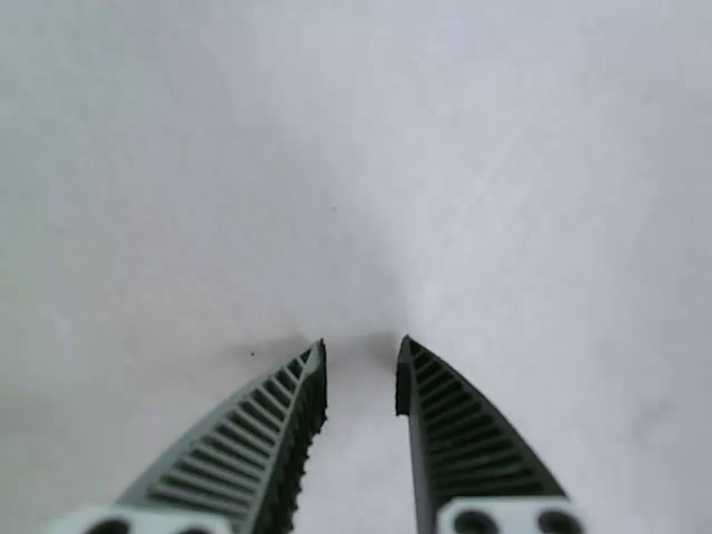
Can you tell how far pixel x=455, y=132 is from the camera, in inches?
4.8 inches

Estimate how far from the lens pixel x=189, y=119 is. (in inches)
4.6 inches

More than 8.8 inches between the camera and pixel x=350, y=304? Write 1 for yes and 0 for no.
0

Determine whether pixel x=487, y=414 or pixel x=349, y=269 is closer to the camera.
pixel x=487, y=414

